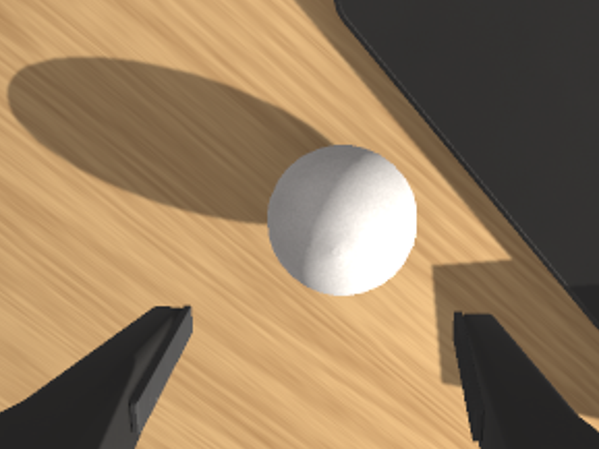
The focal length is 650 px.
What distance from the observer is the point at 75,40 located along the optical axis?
19.9cm

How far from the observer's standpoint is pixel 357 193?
0.550 ft

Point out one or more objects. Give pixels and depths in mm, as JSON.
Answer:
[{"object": "phone", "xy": [566, 90], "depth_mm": 177}, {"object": "ball", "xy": [343, 220], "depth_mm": 167}]

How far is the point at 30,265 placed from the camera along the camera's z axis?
0.767 feet

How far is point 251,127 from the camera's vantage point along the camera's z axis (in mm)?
203

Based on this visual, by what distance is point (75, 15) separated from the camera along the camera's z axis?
19.6cm

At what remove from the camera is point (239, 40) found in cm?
19.2
